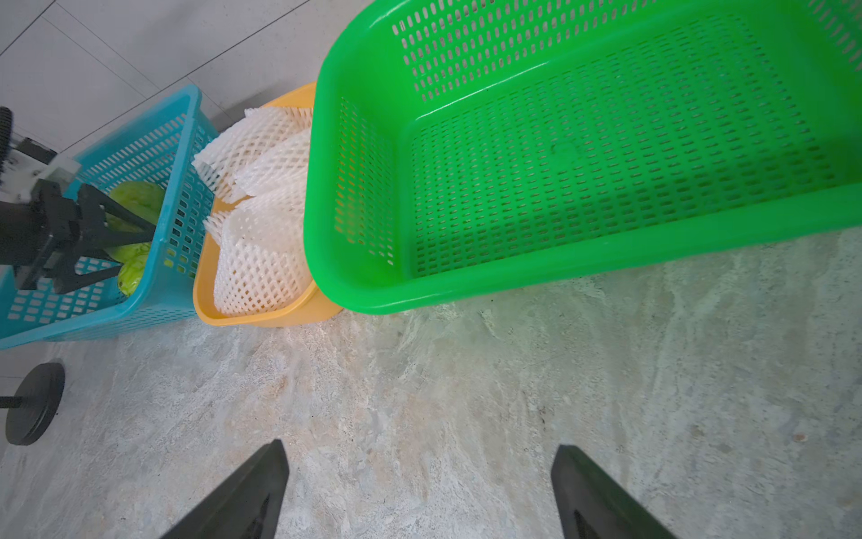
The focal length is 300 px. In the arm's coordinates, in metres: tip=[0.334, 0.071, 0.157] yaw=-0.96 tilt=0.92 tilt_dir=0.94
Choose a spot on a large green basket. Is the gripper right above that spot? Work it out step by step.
Large green basket: pixel (559, 275)
Going straight down, the gripper lands at: (498, 437)
Error right in the picture ≈ 0.052 m
Error up in the picture ≈ 0.074 m
Picture right, in the arm's axes = (cos(yaw), sin(yaw)) = (cos(-0.96), sin(-0.96)) = (0.574, -0.819)
Picture up, in the arm's axes = (-sin(yaw), cos(yaw)) = (0.819, 0.574)
Move = error right * picture right + error up * picture up = 0.052 * (0.574, -0.819) + 0.074 * (0.819, 0.574) = (0.090, 0.000) m
New position = tip + move = (0.334, 0.071) + (0.090, 0.000) = (0.424, 0.071) m
Length of the move = sqrt(0.090^2 + 0.000^2) = 0.090 m
Lined up (within 0.02 m)? 0.090 >= 0.02, so no
